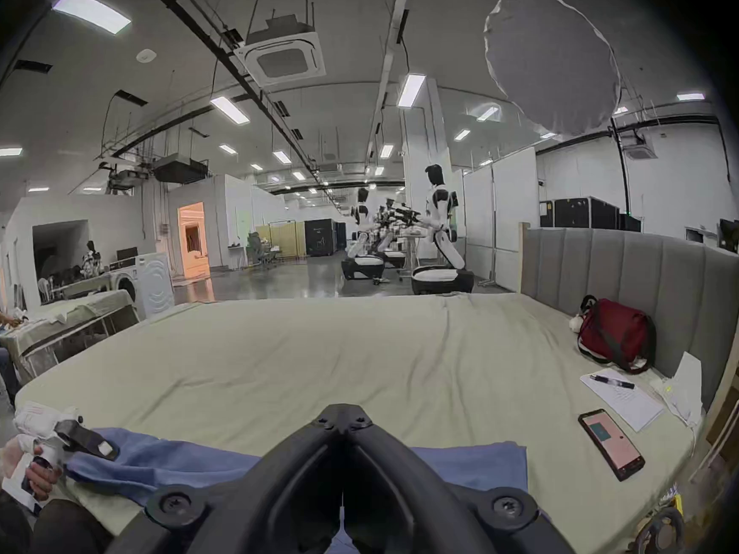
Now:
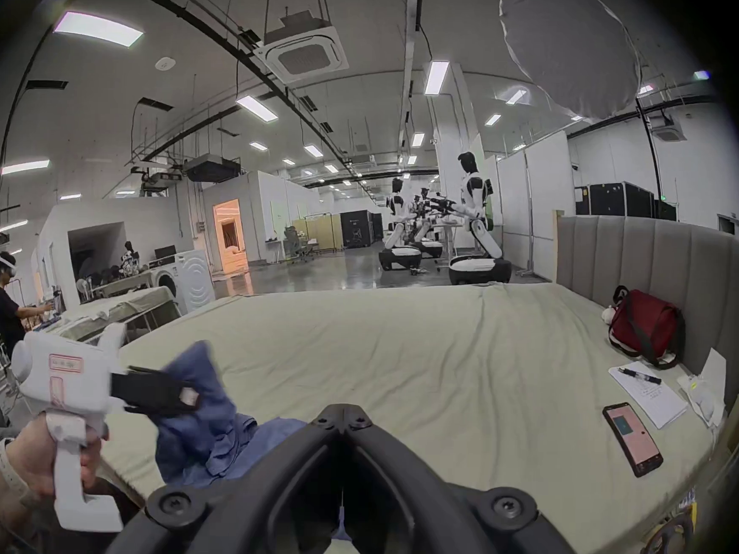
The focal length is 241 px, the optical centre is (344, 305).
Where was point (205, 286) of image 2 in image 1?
[165, 291]
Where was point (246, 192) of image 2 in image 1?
[212, 196]
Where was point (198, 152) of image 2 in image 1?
[167, 151]
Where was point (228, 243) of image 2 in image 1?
[190, 247]
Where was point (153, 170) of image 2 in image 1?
[121, 167]
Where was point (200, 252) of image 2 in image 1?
[162, 255]
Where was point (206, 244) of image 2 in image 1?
[169, 247]
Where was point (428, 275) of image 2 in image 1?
[390, 284]
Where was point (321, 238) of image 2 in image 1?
[285, 245]
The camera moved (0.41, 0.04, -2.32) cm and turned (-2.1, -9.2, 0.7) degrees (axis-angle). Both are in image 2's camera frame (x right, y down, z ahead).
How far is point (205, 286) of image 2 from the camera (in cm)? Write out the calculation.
Match in image 1: (165, 291)
Lens distortion: too large to triangulate
Depth by eye ≈ 277.0 cm
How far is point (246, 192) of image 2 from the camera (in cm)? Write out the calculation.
Match in image 1: (212, 196)
Lens distortion: too large to triangulate
Depth by eye ≈ 656.8 cm
